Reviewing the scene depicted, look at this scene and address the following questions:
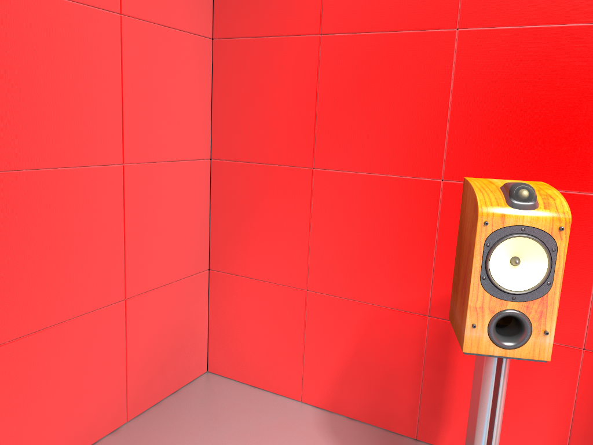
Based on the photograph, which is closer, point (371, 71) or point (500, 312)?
point (500, 312)

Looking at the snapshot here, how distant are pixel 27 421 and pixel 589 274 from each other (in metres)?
1.81

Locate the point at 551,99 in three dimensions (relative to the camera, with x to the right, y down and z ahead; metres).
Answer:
(0.79, -0.38, 1.59)

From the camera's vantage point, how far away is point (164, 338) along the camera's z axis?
2.12 meters

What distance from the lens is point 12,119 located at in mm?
1432

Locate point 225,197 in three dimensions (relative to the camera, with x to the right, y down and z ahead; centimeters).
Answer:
(-31, -11, 223)

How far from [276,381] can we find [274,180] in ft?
2.88

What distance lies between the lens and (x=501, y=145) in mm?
1678

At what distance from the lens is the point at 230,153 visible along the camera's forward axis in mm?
2186

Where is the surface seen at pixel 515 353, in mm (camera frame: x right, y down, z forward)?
(523, 312, 1228)

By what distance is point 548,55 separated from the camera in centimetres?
158

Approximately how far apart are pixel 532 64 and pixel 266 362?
155cm

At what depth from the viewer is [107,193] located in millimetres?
1762

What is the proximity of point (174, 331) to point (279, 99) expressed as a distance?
106cm

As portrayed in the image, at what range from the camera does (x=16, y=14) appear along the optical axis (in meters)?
1.40

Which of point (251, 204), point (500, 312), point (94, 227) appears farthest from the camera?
point (251, 204)

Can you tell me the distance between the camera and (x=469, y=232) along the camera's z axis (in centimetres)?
126

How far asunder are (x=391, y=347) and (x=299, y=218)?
62cm

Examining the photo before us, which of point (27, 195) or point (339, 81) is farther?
point (339, 81)

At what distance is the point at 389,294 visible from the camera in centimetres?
194

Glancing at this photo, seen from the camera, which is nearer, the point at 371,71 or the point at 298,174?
the point at 371,71

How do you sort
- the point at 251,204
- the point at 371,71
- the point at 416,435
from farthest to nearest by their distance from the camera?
the point at 251,204 → the point at 416,435 → the point at 371,71

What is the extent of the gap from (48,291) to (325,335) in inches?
41.3
